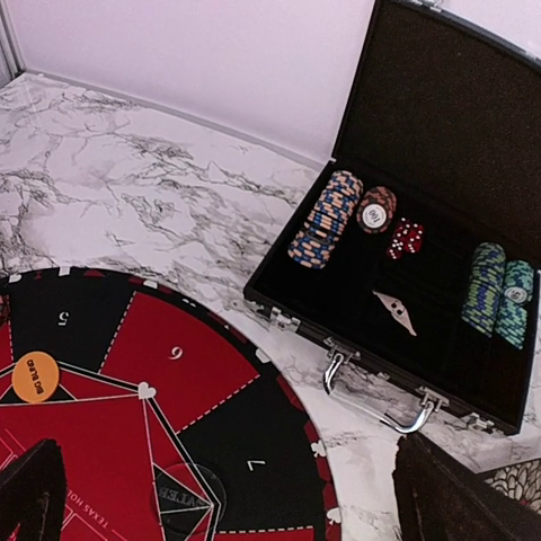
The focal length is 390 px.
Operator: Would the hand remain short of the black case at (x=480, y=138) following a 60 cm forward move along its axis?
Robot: Nope.
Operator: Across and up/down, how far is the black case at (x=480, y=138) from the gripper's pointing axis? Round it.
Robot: 25 cm to the right, 7 cm up.
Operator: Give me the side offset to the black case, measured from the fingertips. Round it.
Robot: 25 cm to the right.
